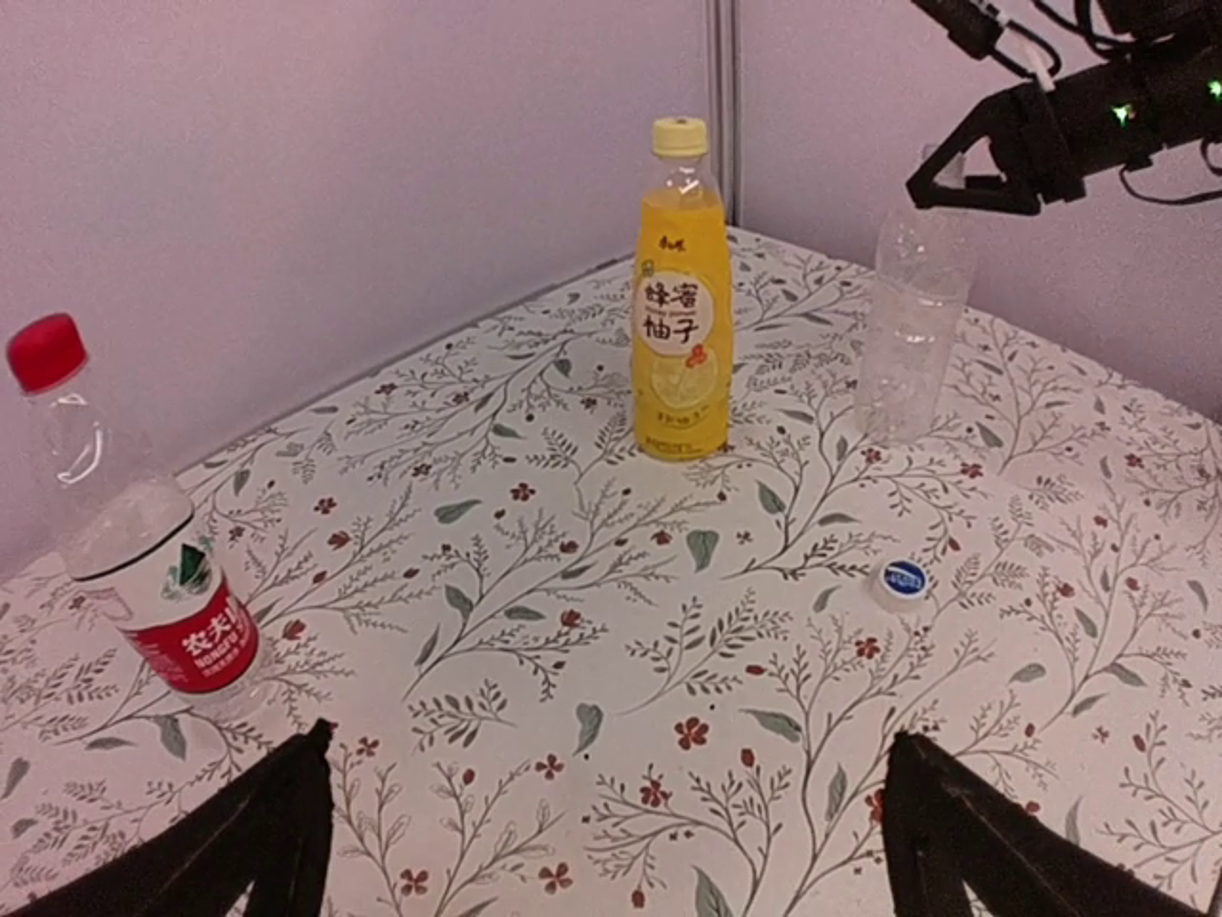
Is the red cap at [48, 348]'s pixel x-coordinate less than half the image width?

yes

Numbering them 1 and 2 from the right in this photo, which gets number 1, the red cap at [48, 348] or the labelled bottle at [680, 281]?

the labelled bottle

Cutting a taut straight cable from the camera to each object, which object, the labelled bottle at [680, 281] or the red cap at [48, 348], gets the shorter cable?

the red cap

